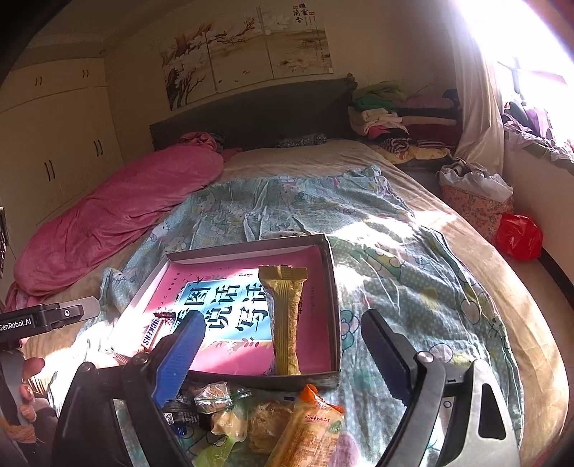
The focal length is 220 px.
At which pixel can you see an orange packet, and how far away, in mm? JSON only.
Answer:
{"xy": [309, 428], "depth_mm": 122}

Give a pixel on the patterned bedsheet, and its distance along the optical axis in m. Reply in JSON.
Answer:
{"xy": [413, 273], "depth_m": 0.252}

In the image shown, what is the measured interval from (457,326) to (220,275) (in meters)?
0.348

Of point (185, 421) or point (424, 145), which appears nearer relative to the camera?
point (185, 421)

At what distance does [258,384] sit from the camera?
176 mm

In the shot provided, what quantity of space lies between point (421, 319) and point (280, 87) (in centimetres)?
214.6

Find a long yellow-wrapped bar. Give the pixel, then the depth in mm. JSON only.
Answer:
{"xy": [285, 323], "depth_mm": 164}

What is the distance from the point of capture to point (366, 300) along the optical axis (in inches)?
9.79

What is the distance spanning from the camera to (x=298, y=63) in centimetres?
156.5

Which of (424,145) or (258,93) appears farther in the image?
(258,93)

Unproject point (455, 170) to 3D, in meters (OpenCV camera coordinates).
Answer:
(1.122, -0.534, 1.051)

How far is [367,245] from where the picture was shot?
0.321 metres

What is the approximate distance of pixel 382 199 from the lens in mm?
485

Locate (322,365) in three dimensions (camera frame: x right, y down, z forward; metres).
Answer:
(0.036, 0.109, 0.189)

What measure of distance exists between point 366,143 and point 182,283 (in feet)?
5.216

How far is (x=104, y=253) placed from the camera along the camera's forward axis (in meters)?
0.520

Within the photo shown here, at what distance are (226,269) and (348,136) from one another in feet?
6.009

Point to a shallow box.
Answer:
(332,287)

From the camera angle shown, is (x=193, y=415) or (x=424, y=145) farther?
(x=424, y=145)

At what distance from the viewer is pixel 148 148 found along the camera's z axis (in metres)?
2.086

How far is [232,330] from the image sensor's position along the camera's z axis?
9.77 inches
